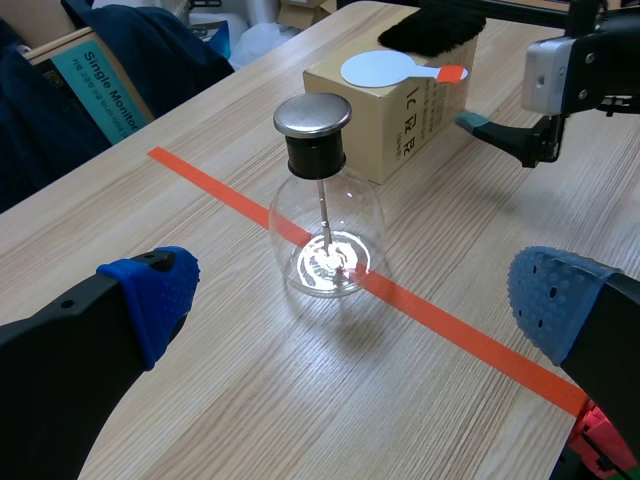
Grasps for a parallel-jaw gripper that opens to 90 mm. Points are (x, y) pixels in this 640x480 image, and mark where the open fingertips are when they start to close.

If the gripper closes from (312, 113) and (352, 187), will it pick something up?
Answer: Yes

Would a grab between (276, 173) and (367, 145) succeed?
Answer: Yes

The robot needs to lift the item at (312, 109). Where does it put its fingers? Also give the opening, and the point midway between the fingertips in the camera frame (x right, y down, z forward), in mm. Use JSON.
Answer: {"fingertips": [[262, 173], [373, 130]], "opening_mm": 83, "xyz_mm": [-3, -66, 266]}

